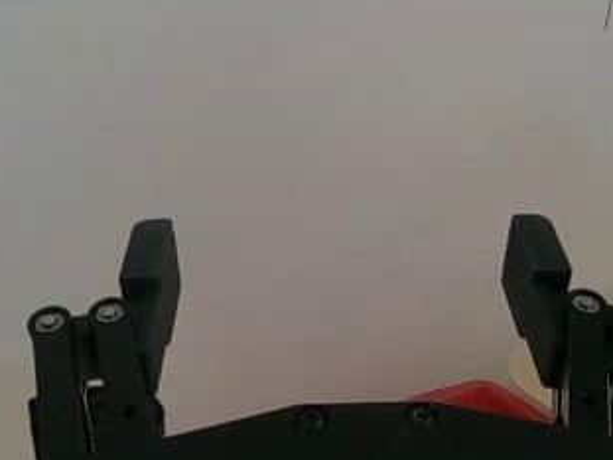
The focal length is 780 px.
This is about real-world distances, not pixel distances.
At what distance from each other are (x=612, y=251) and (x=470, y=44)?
0.272 meters

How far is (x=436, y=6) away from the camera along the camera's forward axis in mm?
557

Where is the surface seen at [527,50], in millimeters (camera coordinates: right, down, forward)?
(178, -144, 610)

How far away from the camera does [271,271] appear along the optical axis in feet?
1.796

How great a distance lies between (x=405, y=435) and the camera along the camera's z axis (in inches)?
4.89

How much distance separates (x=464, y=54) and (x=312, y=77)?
0.134m

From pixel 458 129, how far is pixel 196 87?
0.213 meters

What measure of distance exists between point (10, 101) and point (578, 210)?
0.482m

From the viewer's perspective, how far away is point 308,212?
547 millimetres

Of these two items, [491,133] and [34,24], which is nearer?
[34,24]

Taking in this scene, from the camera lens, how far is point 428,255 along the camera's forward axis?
606mm

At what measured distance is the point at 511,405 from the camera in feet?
1.975

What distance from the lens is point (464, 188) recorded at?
1.982ft

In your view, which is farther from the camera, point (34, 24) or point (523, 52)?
point (523, 52)

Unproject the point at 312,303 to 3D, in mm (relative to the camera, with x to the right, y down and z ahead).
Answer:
(5, 52, 571)

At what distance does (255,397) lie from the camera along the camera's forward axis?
1.882 ft

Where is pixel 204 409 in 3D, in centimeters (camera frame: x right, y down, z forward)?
(-7.1, 12.5, 55.8)

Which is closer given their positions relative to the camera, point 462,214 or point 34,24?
point 34,24

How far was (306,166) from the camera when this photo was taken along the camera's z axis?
535 millimetres

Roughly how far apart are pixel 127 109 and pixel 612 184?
0.454 metres
